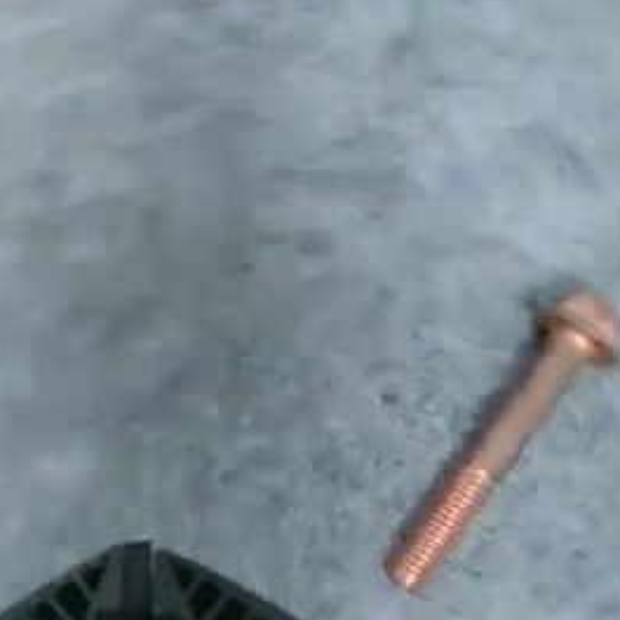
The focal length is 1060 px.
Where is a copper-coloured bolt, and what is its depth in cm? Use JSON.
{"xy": [581, 325], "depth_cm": 22.8}
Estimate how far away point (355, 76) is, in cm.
25.0
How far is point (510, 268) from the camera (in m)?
0.245
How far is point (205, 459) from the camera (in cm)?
23.2
